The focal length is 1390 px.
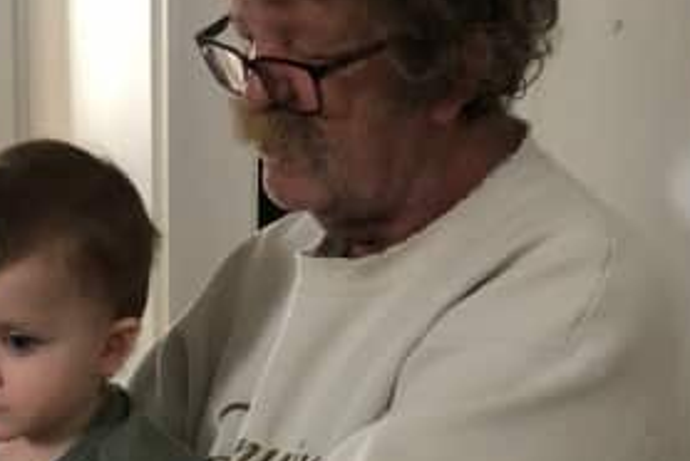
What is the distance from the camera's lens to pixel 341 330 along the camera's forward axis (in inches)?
40.2

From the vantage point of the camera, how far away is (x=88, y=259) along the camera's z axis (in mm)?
1067

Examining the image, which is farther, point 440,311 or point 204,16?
point 204,16

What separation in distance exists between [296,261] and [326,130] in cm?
16

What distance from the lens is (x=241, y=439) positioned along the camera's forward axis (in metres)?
1.06

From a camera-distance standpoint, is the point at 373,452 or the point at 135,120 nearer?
the point at 373,452

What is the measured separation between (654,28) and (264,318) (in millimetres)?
417

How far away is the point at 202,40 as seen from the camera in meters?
1.09

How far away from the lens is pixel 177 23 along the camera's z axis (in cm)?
192

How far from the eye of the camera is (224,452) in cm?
115

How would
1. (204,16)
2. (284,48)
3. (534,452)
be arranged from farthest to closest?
(204,16) → (284,48) → (534,452)

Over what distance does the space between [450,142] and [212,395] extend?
361 mm

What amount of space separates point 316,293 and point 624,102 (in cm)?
38

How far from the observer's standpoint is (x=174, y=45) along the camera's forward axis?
6.32 ft

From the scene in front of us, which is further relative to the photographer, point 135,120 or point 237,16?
point 135,120

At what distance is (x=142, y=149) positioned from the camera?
6.77 ft

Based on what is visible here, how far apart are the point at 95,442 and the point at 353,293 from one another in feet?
0.84

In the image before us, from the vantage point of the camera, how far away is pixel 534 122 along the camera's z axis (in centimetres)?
142

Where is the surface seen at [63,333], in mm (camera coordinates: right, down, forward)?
(-219, 80, 1065)

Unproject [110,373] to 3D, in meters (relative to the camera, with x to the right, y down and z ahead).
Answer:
(-0.19, 0.12, 1.13)

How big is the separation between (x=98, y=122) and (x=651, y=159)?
4.12 ft

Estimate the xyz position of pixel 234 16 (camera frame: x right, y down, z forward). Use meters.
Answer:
(-0.08, -0.16, 1.05)

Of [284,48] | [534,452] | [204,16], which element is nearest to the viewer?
[534,452]
